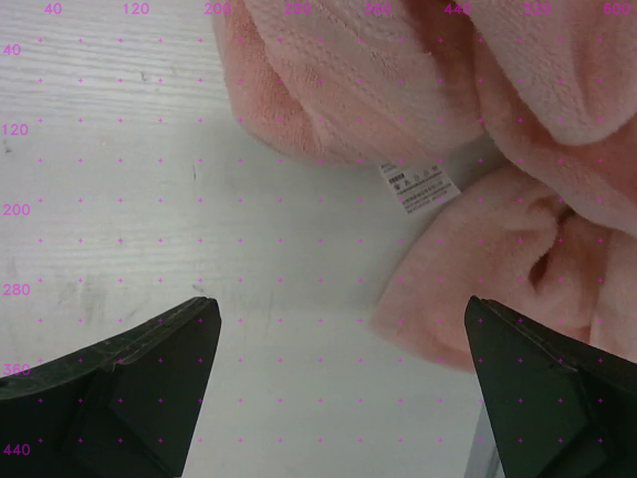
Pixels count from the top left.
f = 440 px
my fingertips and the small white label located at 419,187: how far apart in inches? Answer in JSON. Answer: {"value_in": 3.8}
